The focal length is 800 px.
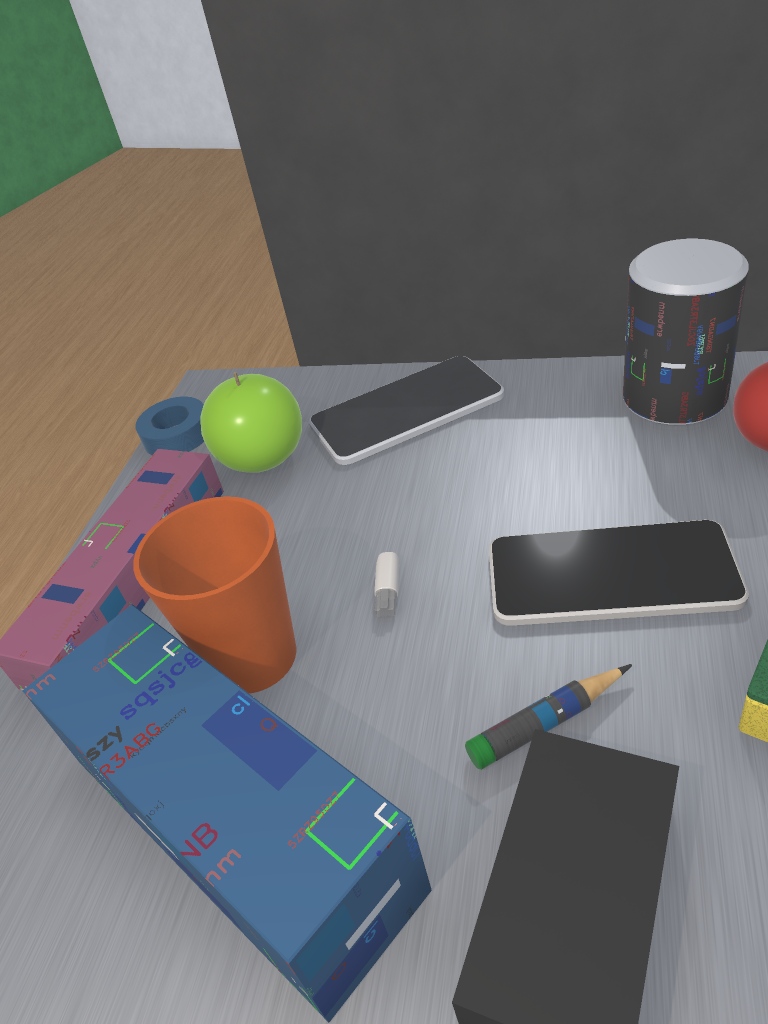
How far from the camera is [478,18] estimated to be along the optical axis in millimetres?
750

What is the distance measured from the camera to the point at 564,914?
31.0cm

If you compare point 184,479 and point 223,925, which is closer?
point 223,925

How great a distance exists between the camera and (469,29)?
2.487ft

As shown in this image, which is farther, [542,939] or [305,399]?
[305,399]

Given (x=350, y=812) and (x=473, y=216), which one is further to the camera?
(x=473, y=216)

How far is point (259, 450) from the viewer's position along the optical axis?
57.1 cm

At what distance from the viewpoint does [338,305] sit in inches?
39.03

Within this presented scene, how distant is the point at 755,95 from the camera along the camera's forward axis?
0.750m

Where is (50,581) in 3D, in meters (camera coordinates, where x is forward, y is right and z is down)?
(0.500, -0.210, 0.044)

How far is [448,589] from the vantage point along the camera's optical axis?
1.616ft

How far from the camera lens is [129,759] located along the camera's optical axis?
1.162 ft

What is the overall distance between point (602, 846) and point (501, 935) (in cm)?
5.5

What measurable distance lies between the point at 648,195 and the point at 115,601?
677mm

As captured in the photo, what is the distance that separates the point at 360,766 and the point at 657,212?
690mm

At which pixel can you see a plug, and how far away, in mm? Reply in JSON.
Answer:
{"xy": [386, 584], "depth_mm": 488}

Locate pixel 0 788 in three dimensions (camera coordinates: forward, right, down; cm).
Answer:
(43.8, -21.1, 15.2)

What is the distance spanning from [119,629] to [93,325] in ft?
7.321

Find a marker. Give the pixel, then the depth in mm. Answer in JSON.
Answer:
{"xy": [538, 718], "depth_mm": 400}
